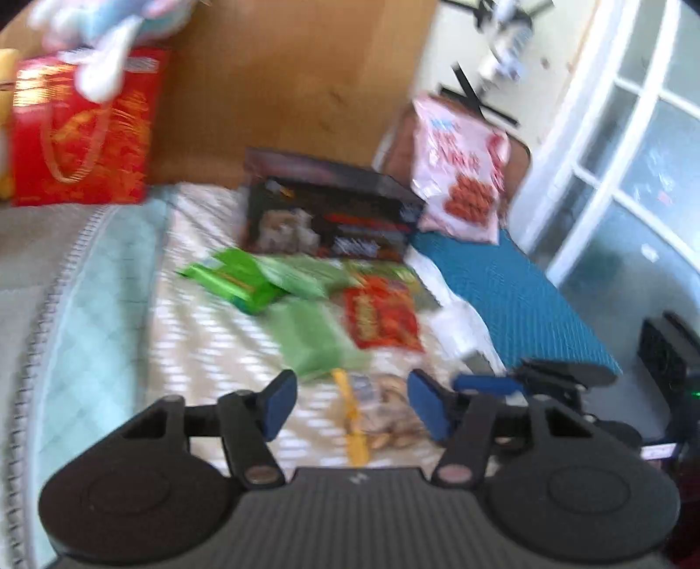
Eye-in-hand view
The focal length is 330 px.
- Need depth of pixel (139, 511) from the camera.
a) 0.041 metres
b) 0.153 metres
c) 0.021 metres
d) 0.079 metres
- a
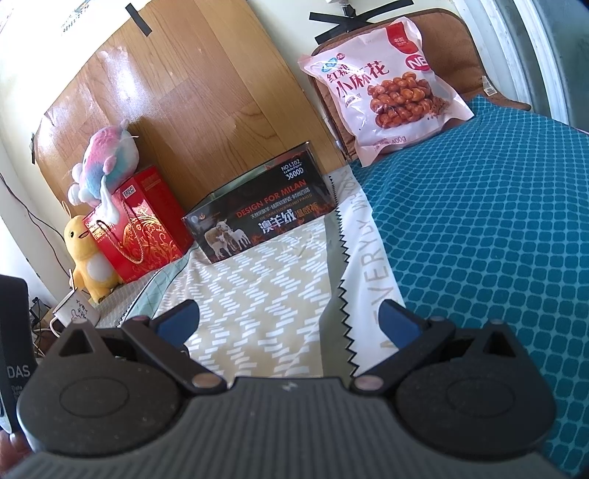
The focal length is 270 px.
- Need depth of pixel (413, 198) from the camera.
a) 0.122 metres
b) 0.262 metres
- b
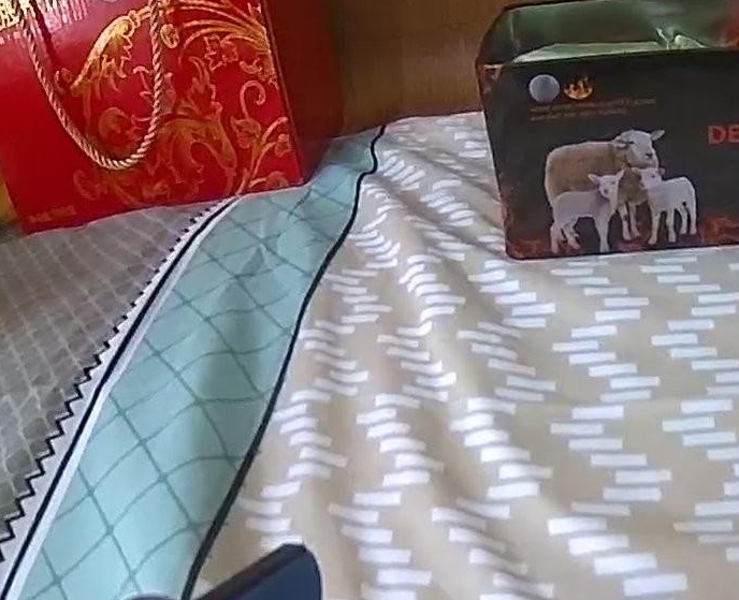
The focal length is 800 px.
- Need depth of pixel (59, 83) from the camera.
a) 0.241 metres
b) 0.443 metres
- b
